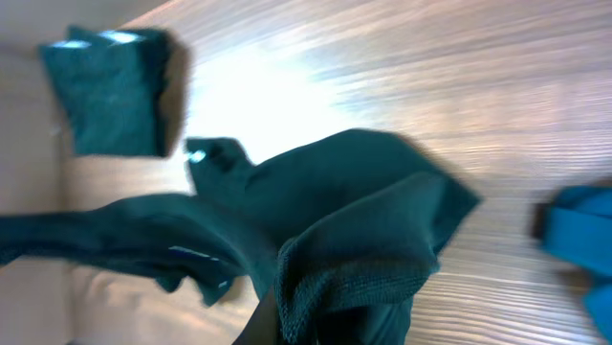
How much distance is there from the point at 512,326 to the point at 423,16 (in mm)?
387

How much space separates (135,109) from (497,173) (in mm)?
588

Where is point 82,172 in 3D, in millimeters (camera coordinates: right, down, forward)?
(-572, 3, 799)

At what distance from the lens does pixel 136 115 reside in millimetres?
573

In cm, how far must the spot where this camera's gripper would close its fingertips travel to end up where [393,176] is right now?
34.0

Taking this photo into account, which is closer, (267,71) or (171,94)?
(267,71)

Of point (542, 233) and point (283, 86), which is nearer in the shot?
point (542, 233)

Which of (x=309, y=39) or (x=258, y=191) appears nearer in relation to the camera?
(x=309, y=39)

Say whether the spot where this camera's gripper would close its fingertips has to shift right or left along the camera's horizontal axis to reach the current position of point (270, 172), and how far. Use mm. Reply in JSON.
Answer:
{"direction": "left", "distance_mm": 53}

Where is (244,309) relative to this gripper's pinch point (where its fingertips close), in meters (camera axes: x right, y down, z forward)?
(-0.104, 0.209, 0.455)

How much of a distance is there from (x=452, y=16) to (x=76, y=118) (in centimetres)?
70.2

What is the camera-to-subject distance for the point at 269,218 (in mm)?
508

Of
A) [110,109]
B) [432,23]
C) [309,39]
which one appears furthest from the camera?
[110,109]

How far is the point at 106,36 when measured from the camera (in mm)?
576

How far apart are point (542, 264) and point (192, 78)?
0.61 metres

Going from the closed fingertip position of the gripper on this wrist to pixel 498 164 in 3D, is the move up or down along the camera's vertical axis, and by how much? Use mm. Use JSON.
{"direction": "up", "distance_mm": 43}

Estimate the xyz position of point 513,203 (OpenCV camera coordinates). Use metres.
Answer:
(0.240, 0.036, 0.351)

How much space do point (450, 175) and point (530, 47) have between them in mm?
163

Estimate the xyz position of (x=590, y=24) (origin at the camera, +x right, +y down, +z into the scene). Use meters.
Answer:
(0.293, -0.150, 0.314)

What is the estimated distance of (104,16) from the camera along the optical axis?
26.09 inches

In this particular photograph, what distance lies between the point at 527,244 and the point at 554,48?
215 millimetres

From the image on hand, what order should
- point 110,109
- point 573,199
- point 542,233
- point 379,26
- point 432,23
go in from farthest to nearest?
point 110,109, point 379,26, point 432,23, point 542,233, point 573,199

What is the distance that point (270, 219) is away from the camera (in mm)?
506

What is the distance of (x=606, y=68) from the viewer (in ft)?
1.02

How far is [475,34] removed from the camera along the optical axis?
1.190 ft

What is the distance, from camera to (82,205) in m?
0.80

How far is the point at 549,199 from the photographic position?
33.6 cm
